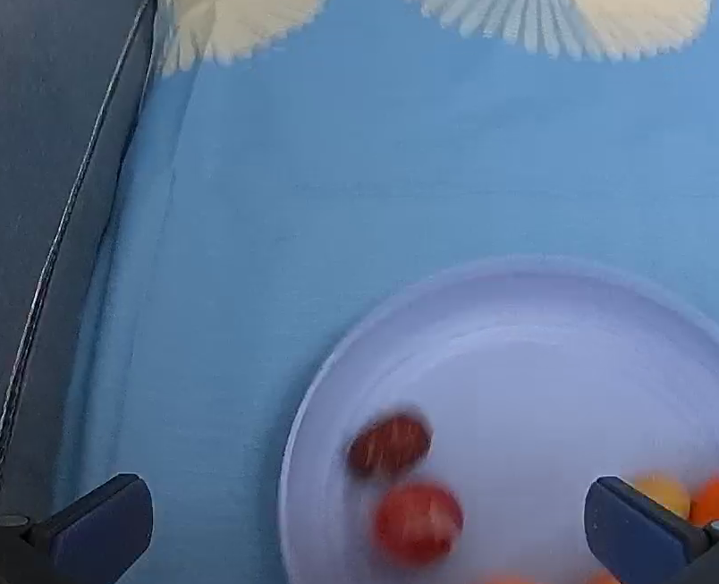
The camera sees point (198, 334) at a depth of 29.0 centimeters.
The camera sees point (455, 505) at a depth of 22.4 centimeters.
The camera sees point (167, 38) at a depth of 43.6 centimeters.
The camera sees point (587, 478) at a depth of 24.0 centimeters.
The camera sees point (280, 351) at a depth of 28.5 centimeters.
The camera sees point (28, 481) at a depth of 22.7 centimeters.
